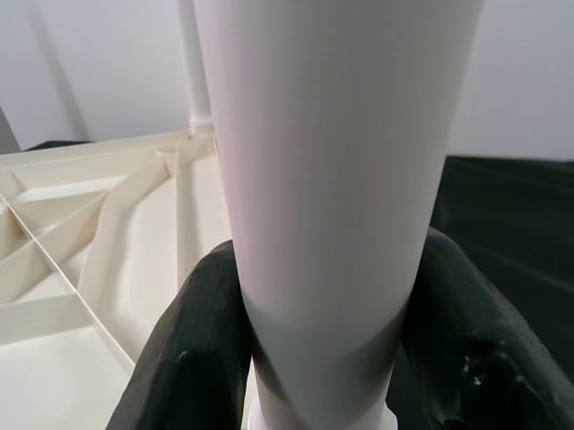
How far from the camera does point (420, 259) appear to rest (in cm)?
6.5

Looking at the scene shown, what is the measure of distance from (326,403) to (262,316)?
0.075 ft

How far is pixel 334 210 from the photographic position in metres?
0.052

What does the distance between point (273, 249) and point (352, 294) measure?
1.5cm

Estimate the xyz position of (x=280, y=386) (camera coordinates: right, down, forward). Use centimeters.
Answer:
(-0.1, 3.5, 7.1)

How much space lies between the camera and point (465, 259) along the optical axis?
66 millimetres

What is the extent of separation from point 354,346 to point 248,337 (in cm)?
2.0

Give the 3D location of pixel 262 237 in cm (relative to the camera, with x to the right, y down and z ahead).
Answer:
(-0.4, 0.4, 5.6)

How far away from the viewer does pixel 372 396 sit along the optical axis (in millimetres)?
73

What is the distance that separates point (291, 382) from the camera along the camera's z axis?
0.227ft

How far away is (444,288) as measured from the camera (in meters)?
0.061

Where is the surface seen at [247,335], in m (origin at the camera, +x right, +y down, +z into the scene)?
(-0.007, 0.024, 0.068)

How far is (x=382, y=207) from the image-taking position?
0.173ft

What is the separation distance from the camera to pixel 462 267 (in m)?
0.064

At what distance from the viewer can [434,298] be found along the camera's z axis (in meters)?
0.061

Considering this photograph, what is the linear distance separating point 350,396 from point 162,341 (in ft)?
0.123

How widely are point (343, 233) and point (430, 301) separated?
0.072 feet

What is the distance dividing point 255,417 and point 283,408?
0.012m
